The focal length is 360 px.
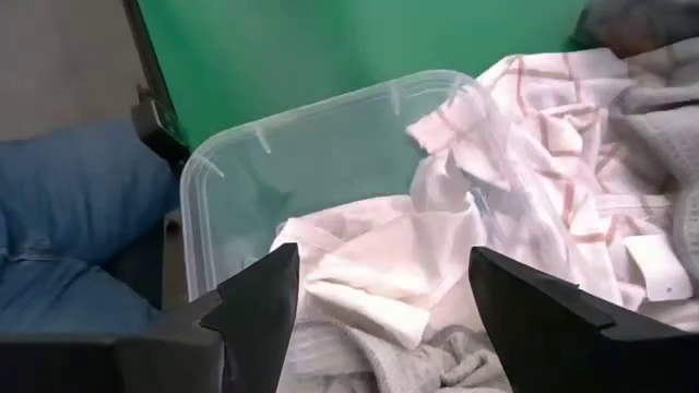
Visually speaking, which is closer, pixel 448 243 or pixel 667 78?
pixel 448 243

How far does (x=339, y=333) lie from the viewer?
0.20m

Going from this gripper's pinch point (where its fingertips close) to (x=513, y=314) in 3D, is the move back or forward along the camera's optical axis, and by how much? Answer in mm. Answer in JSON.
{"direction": "back", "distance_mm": 28}

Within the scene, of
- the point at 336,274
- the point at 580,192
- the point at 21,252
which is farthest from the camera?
the point at 21,252

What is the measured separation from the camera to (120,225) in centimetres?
73.6

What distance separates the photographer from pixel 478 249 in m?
0.10

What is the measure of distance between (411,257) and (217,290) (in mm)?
174

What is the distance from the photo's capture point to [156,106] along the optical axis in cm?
37.2

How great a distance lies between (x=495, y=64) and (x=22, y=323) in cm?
76.8

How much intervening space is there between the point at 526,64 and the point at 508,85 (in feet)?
0.13

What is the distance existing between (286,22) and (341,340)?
16.28 inches

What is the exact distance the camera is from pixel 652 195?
301mm

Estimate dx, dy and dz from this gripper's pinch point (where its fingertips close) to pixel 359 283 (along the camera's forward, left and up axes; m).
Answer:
(0.102, 0.006, -0.032)

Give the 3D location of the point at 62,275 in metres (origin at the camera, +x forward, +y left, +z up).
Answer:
(0.630, 0.520, -0.139)

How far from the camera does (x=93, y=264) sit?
2.353 feet

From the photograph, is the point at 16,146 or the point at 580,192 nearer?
the point at 580,192

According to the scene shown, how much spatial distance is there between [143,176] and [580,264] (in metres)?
0.80

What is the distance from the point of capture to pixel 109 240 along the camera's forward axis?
73.1 cm

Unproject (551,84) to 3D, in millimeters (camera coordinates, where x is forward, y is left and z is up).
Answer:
(373, -211, 120)

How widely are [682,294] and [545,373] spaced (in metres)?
0.26

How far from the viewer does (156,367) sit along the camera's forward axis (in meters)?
0.04

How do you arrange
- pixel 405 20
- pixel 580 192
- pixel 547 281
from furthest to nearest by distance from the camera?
pixel 405 20 → pixel 580 192 → pixel 547 281

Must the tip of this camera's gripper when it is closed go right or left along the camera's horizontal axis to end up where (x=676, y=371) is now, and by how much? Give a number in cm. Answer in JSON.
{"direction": "right", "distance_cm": 3.1}

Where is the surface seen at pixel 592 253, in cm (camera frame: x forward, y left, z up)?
(25.3, -17.3, -4.0)

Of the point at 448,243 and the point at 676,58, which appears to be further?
the point at 676,58

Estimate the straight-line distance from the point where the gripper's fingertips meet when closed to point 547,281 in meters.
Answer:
0.04

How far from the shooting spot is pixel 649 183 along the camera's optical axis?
315mm
